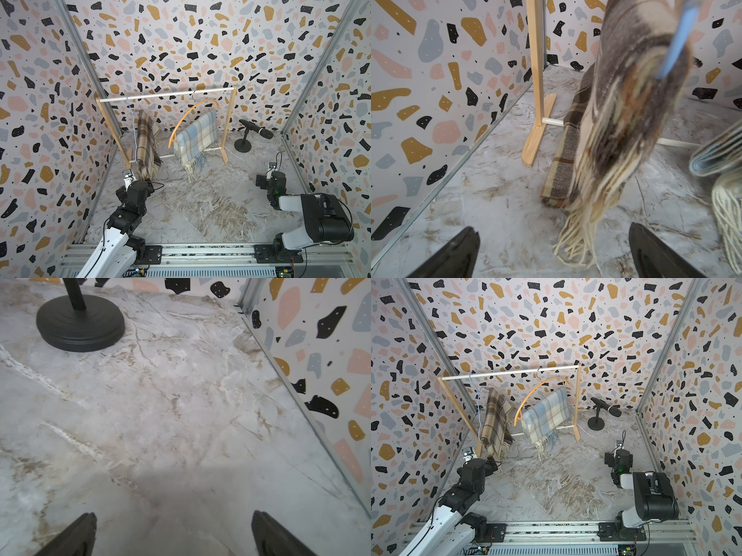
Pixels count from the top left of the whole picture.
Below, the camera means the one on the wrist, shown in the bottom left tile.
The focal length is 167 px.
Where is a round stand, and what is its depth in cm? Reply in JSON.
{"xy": [79, 321], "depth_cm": 21.3}
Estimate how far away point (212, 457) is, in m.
0.16
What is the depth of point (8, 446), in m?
0.14
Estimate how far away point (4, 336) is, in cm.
20.5
